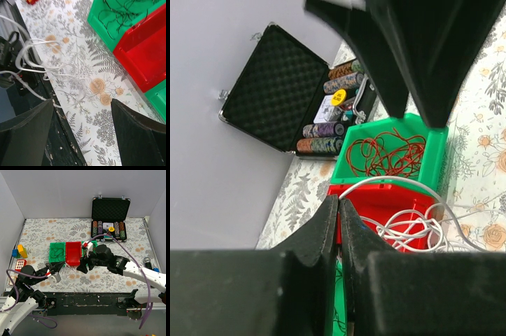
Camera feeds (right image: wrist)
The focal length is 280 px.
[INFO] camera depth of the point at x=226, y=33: 71cm.
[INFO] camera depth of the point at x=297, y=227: 65cm.
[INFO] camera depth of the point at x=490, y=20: 15cm.
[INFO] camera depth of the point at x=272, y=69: 74cm.
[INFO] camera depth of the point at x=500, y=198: 35cm.
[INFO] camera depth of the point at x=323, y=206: 13cm.
